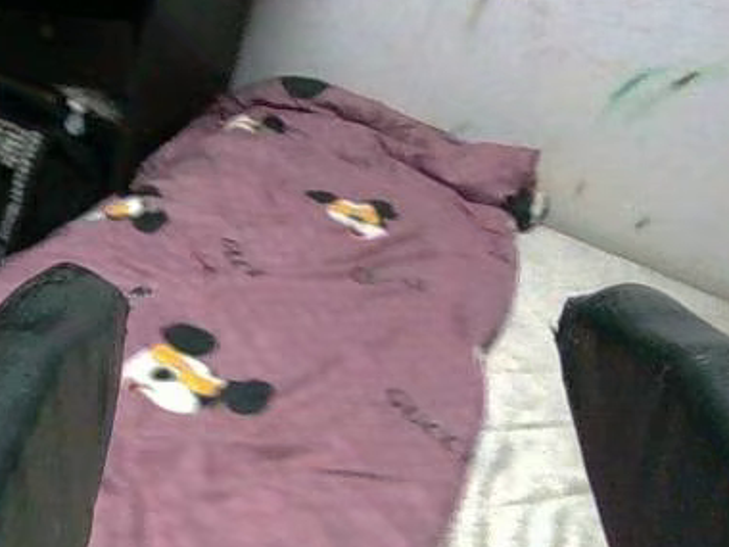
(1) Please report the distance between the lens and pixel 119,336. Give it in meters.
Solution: About 0.100m
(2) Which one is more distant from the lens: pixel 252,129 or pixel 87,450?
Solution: Pixel 252,129
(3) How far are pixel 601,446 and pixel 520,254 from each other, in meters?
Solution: About 1.155m
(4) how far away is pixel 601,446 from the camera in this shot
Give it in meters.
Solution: About 0.096m
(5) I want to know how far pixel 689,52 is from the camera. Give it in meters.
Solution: About 1.255m
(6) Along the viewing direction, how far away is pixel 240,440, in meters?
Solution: About 0.621m
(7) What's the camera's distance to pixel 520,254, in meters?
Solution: About 1.232m
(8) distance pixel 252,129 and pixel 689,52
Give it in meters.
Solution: About 0.678m
